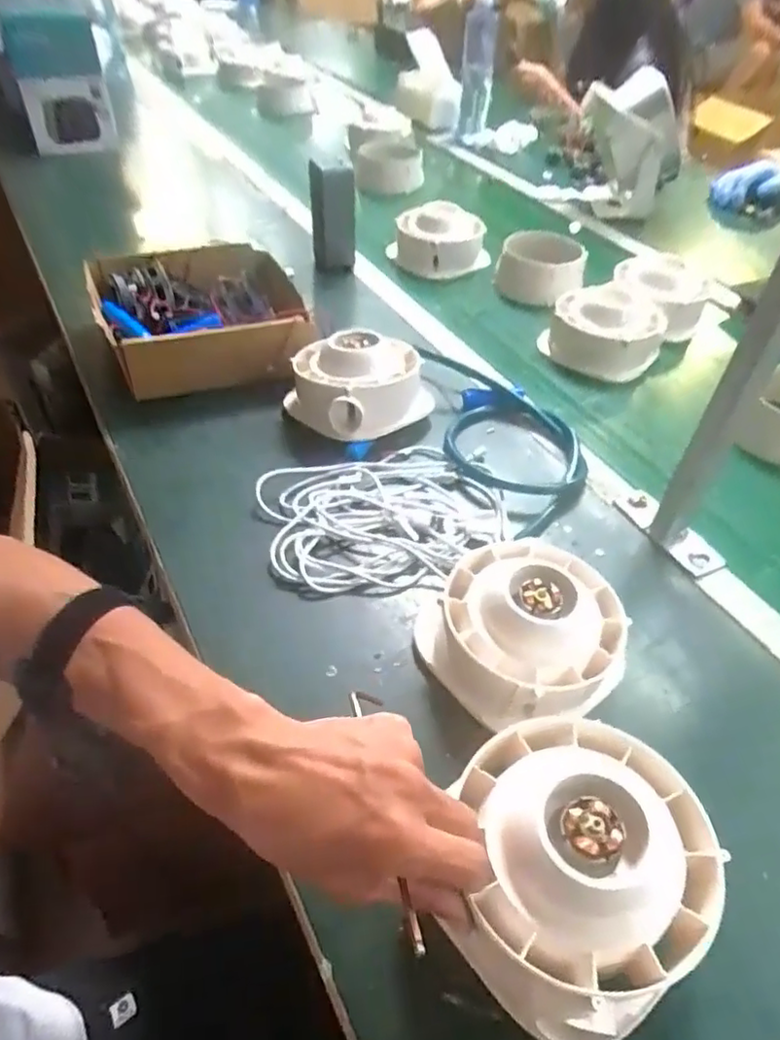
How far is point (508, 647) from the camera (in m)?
0.419
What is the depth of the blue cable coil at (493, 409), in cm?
66.7
